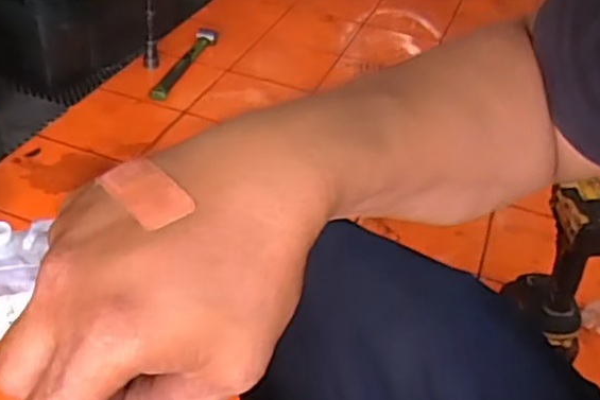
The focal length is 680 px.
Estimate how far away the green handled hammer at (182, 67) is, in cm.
149.5
